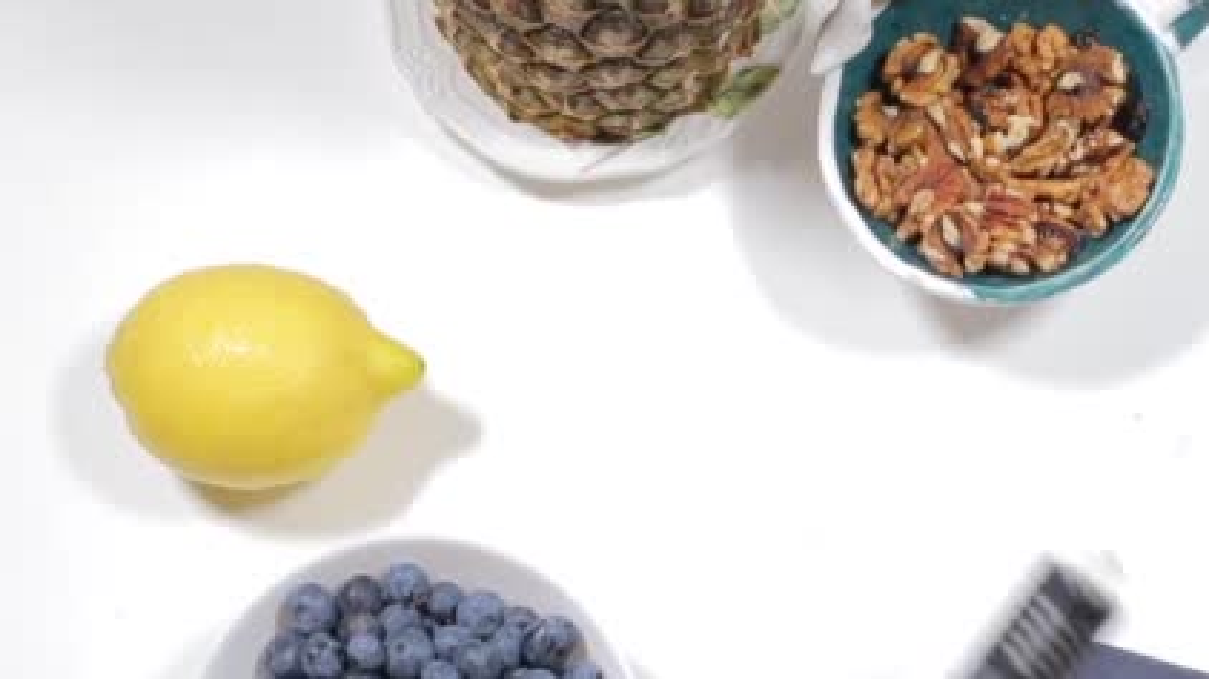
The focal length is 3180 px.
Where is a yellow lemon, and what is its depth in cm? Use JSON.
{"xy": [253, 376], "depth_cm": 95.8}
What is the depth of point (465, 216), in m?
1.040
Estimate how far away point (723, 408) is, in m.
1.034
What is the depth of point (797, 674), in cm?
102.0
